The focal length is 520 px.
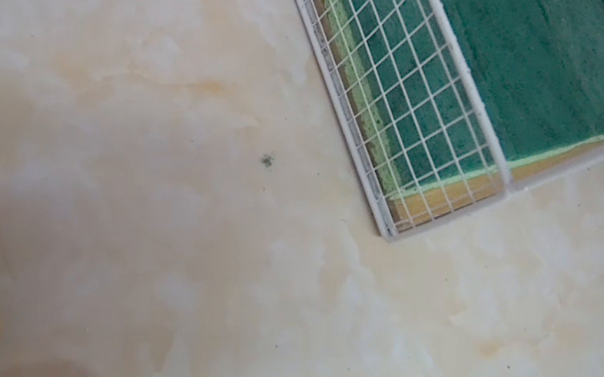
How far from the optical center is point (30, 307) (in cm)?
18.6

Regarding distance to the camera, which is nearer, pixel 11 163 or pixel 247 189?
pixel 11 163

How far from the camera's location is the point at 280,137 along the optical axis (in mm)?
242

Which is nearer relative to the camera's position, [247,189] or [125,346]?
[125,346]

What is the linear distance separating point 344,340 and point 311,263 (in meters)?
0.034

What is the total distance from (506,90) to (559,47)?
2.53 inches

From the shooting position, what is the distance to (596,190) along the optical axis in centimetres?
33.1

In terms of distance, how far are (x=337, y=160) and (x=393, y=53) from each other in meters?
0.055

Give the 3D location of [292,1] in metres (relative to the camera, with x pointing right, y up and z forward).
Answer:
(-0.005, 0.093, 0.265)

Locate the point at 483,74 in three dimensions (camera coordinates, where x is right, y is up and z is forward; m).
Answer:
(0.096, 0.057, 0.263)

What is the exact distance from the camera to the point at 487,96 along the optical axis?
10.23 inches

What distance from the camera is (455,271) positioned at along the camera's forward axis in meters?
0.265

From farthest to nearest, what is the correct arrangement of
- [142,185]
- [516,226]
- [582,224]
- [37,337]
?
[582,224]
[516,226]
[142,185]
[37,337]

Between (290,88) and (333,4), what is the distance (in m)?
0.044

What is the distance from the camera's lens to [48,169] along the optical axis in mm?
198

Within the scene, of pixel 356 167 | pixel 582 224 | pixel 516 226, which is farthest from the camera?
pixel 582 224

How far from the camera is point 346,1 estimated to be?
0.798 feet

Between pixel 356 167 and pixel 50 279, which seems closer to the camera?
pixel 50 279

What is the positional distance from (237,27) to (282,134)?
2.13 inches

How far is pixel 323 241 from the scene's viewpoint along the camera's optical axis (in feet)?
0.781

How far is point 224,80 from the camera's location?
9.34 inches

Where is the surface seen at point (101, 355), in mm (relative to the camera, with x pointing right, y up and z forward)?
(-70, -54, 191)

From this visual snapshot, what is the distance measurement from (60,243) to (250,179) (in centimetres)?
7.8
